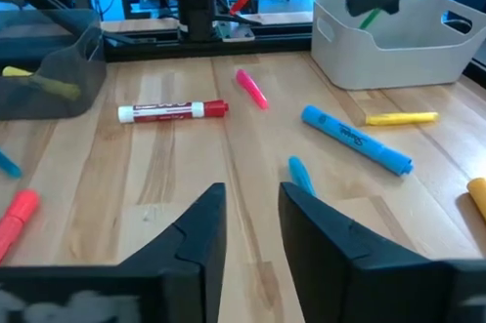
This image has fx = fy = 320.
lateral correction for the dark bin near <15, 83>:
23.2 centimeters left
the blue marker near <355, 140> offset from gripper (L/R):
11.5 centimeters right
finger-to-short teal marker near <300, 175> gap:
18.1 centimeters
the dark bin near <15, 83> offset from fingertips along pointing direction:
23.5 centimeters
the blue marker near <355, 140> camera depth:
31.3 centimeters
